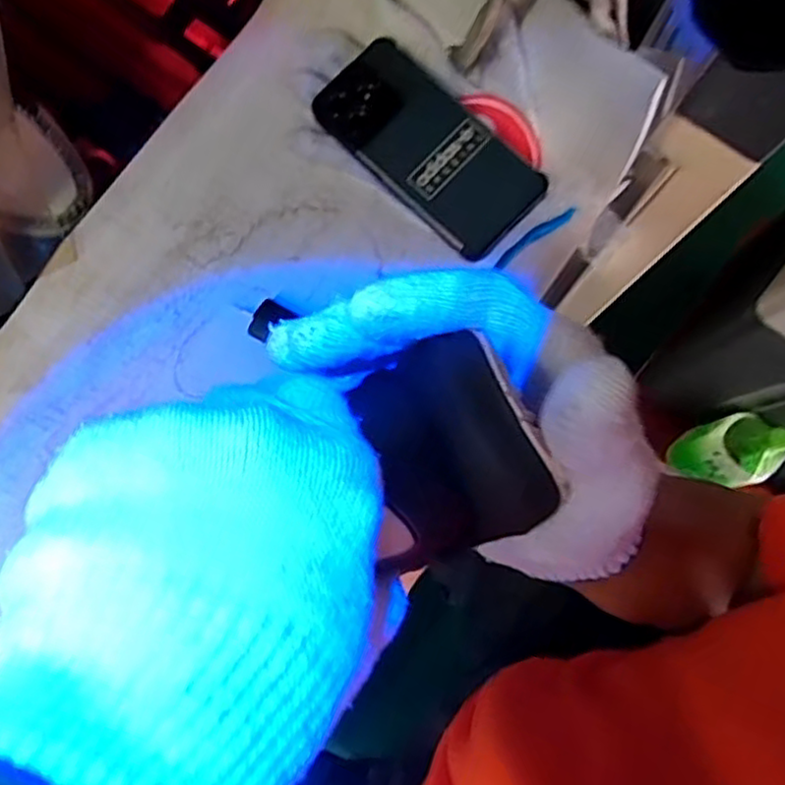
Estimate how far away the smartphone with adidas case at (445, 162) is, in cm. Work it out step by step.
Edges: (341, 69), (517, 225)
Physical span ≈ 16.4 cm
Span in pixels = √((517 − 341)² + (225 − 69)²) = 235 px
Focal length ≈ 690 px
Depth = focal length × physical span ÷ span in pixels = 690 × 16.4 ÷ 235 = 48.2 cm
